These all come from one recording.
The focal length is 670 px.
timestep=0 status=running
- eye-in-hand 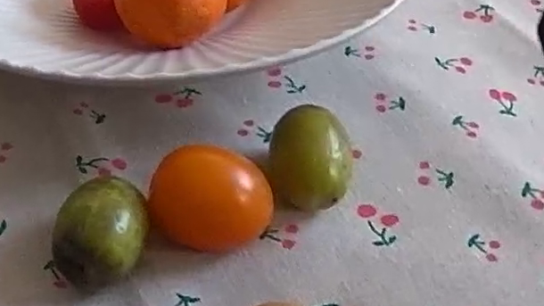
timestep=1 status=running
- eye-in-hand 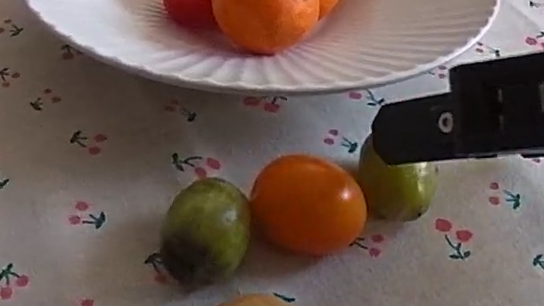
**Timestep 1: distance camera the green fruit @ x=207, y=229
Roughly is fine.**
roughly 19 cm

